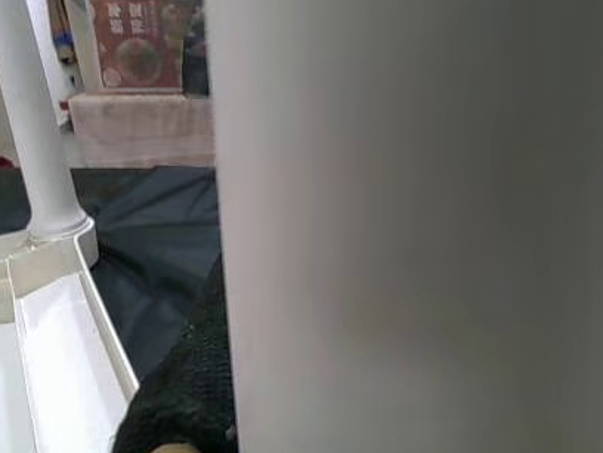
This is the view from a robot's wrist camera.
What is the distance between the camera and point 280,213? Depth: 6.3 centimeters.
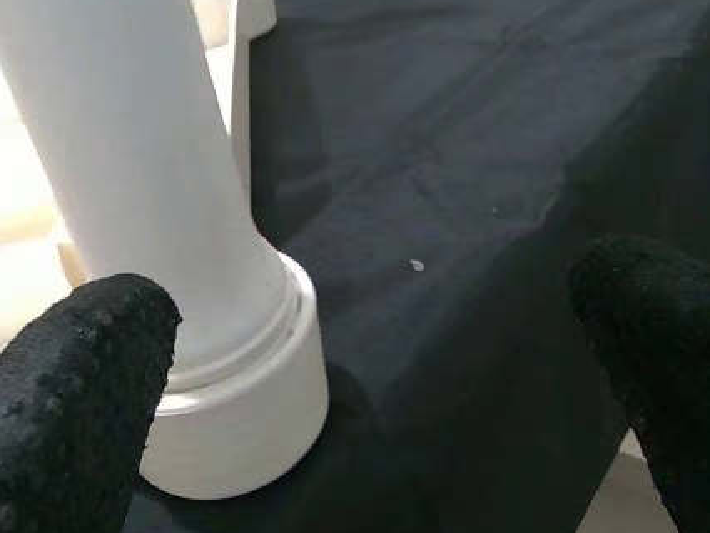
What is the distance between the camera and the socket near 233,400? Depth: 15.9 centimeters.
